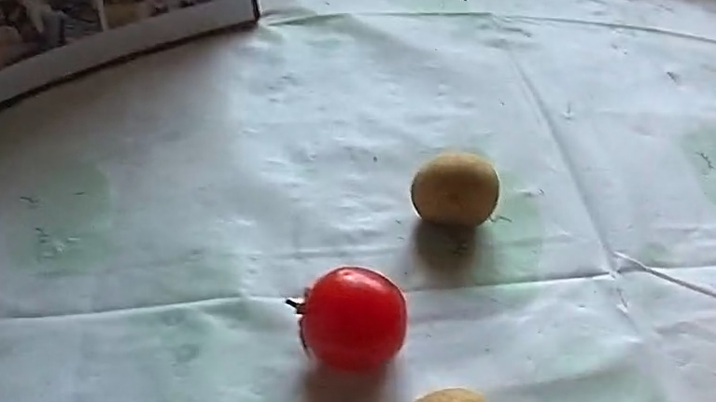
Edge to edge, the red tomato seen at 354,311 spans one inch.
